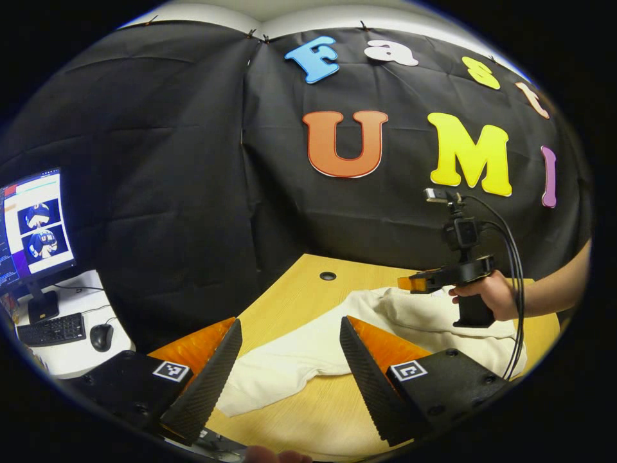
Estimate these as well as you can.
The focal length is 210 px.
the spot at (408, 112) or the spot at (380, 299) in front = spot at (380, 299)
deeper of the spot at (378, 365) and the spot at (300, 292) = spot at (300, 292)
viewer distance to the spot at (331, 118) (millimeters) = 644
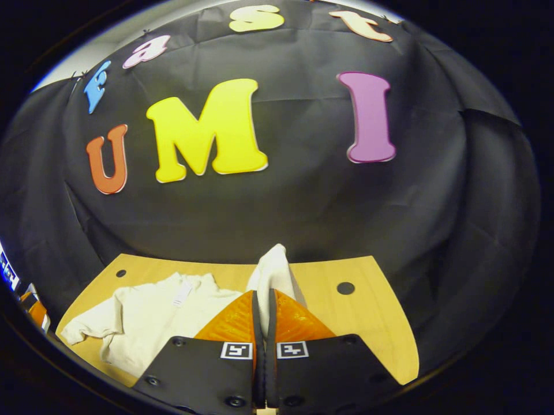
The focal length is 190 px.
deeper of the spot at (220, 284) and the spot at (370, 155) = spot at (220, 284)
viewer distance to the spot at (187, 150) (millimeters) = 461
